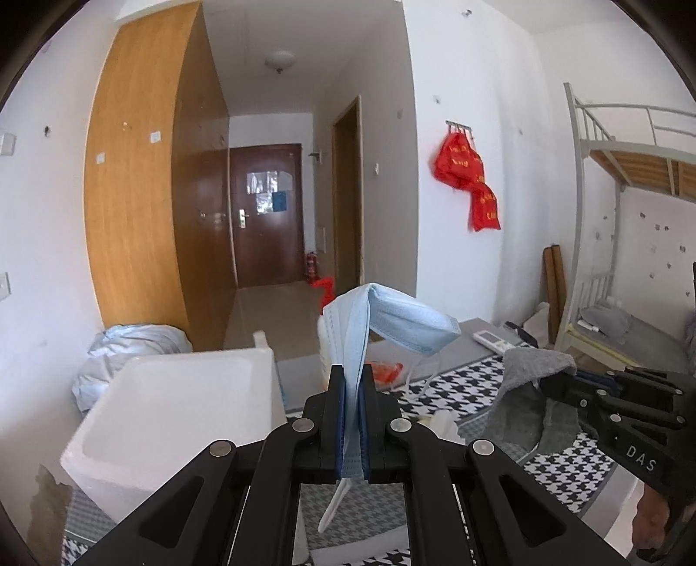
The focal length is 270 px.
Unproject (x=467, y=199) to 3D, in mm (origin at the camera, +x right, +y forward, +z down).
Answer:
(713, 1429, -626)

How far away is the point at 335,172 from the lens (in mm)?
2573

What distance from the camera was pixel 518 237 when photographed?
5.469 ft

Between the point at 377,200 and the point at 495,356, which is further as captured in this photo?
the point at 377,200

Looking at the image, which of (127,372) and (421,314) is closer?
(421,314)

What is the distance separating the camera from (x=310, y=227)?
149.02 inches

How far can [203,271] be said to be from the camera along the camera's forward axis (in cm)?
170.8

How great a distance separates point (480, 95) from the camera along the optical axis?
1.22m

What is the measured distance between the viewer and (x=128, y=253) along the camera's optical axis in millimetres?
1012

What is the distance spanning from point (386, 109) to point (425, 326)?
1831 mm

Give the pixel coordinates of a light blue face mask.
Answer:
(405, 320)

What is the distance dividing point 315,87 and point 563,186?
9.313ft

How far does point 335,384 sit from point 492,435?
0.11 metres

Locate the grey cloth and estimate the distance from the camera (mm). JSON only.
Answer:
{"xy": [531, 370], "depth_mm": 127}

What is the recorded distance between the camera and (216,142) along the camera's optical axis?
2.15 meters

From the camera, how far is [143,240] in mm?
1029

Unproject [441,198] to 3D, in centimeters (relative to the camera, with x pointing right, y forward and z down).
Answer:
(51.4, 137.3, -58.8)

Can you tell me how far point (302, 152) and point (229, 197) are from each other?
1220 millimetres

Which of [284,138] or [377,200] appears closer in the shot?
[377,200]
